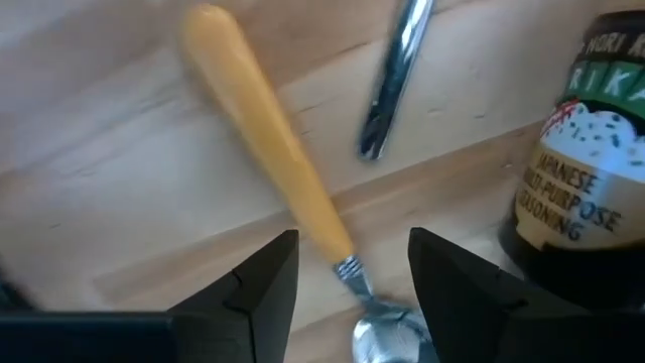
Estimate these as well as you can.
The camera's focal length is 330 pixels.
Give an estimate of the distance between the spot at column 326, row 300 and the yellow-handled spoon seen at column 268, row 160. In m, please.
0.07 m

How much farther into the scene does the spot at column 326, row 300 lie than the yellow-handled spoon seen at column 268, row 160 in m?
0.04 m

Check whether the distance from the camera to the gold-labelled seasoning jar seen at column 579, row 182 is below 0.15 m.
Yes

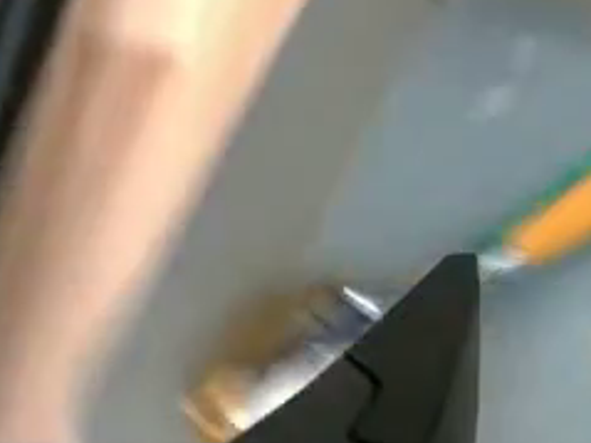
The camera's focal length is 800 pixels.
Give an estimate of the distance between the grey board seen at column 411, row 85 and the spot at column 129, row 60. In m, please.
0.11 m

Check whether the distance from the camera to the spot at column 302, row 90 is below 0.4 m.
Yes

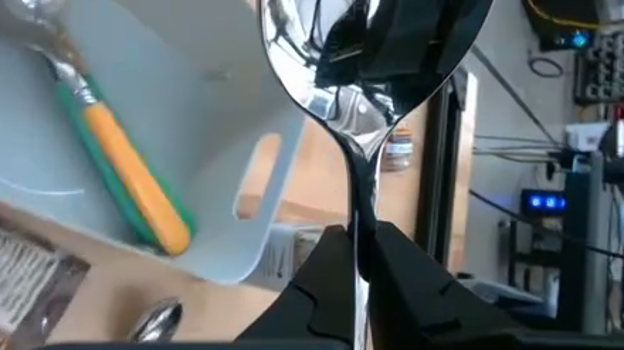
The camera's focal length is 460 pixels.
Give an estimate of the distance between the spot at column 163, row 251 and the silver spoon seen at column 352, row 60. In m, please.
0.20 m

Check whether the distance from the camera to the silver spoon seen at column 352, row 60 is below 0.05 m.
No

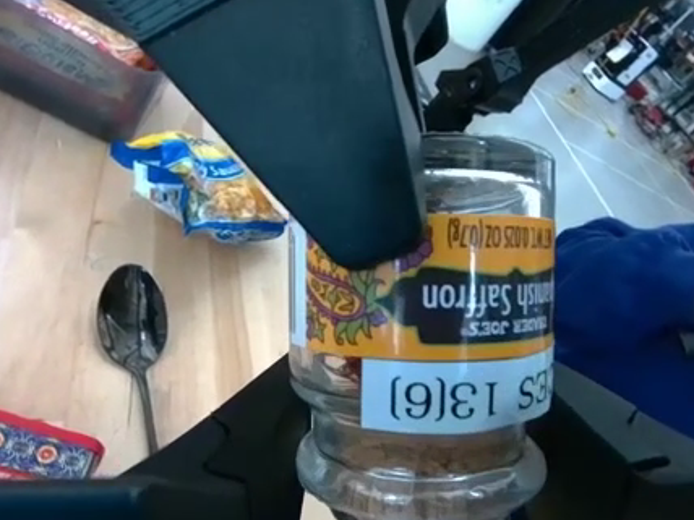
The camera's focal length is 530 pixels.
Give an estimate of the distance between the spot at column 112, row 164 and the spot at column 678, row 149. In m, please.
5.12 m

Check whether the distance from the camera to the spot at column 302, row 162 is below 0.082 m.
Yes

